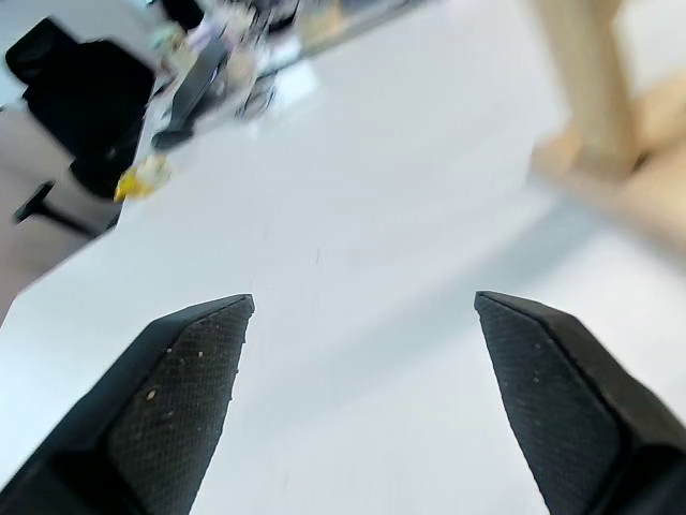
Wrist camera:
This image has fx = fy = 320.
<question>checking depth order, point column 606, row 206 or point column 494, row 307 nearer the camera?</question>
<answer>point column 494, row 307</answer>
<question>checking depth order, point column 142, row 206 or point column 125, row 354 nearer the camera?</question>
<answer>point column 125, row 354</answer>
